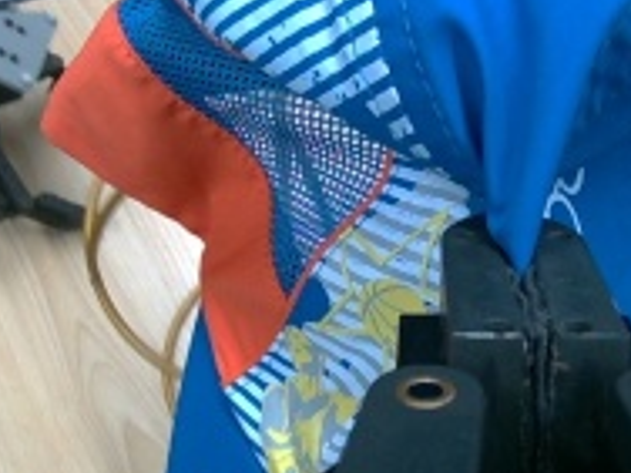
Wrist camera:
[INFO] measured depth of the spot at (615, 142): 0.106 m
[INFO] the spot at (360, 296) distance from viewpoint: 0.119 m
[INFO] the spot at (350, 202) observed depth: 0.116 m
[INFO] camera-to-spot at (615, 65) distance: 0.091 m
